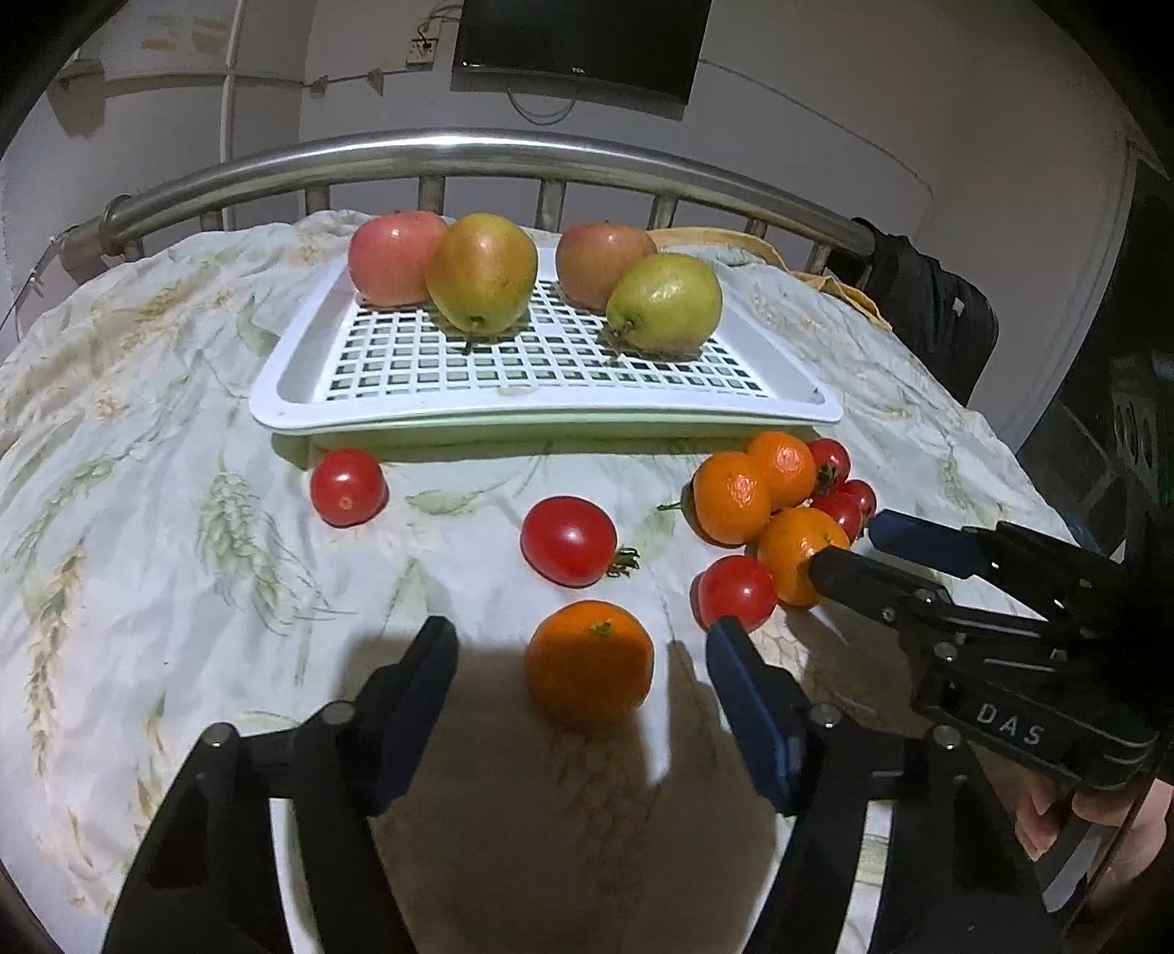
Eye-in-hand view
Q1. Pick the farther one: the white grid tray at 541,413 or the lone orange at 590,664.
A1. white grid tray

Q2. Between the black bag at 924,308 and the steel bed rail at 469,150, how far is it, in inches? Roughly is fine. Number only.
A2. 30

